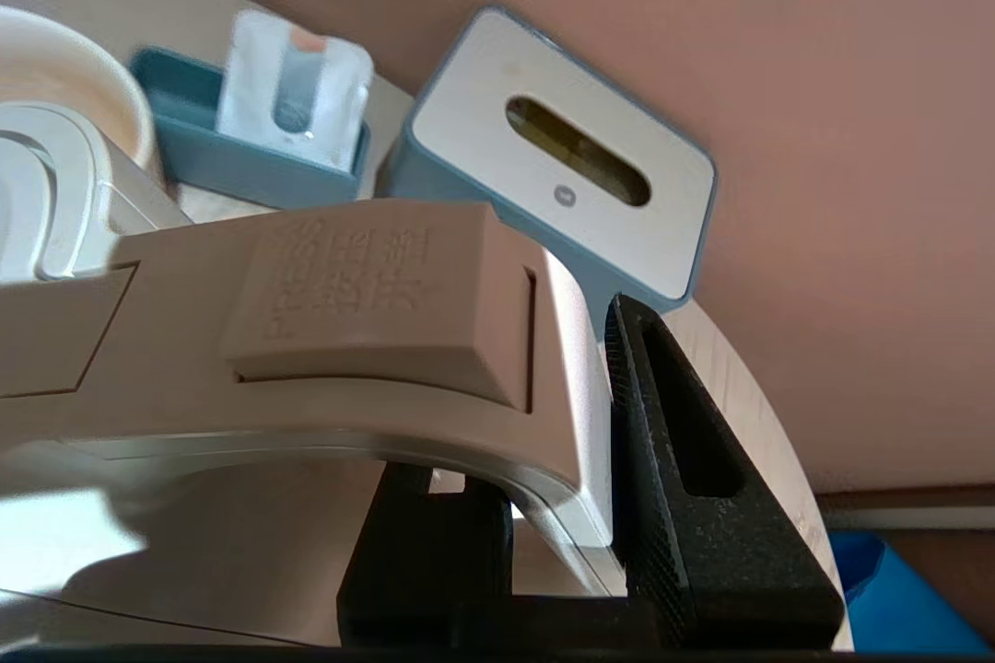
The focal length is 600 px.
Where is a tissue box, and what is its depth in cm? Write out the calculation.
Location: (526, 139)
Edge pixels: (424, 92), (699, 262)
Size in pixels = sqrt((699 - 424)**2 + (262 - 92)**2) = 323 px
Actual size ~ 16.5 cm
Depth = focal length * actual size / size in pixels = 600 * 16.5 / 323 = 30.7 cm
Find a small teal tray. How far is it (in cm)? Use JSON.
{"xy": [215, 162], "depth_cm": 28.7}
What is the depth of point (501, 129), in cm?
29.1
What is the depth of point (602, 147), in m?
0.316
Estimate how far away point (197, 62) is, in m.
0.294
